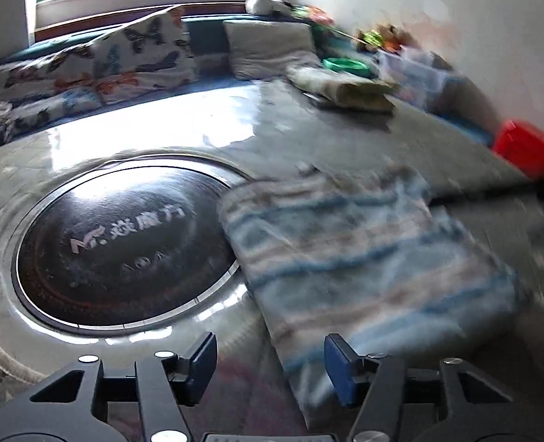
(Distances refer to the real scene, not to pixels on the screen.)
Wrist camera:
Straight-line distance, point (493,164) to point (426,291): 42 cm.
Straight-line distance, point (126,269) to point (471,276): 28 cm.
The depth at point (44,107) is 139 cm.
